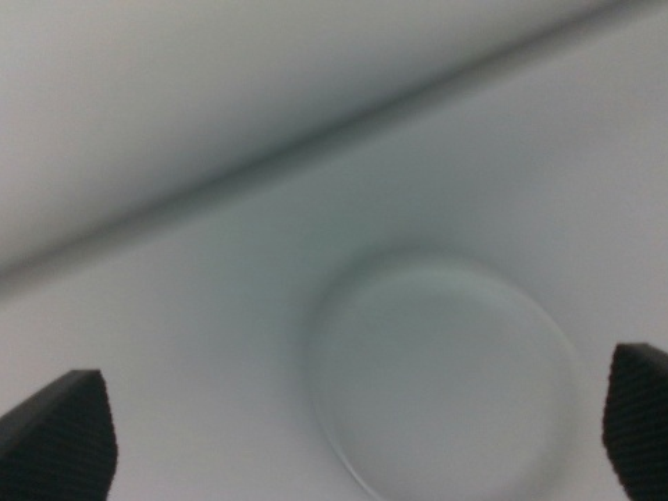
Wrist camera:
The camera sees the surface at (189, 464) at a depth of 0.420 meters.
The camera sees the surface at (469, 240) at a depth of 0.552 meters.
The camera sees the surface at (375, 234) at a depth of 0.544 meters.
The camera sees the surface at (215, 206) at a depth of 0.540 meters.
The camera sees the surface at (543, 383) at a depth of 0.486 meters.
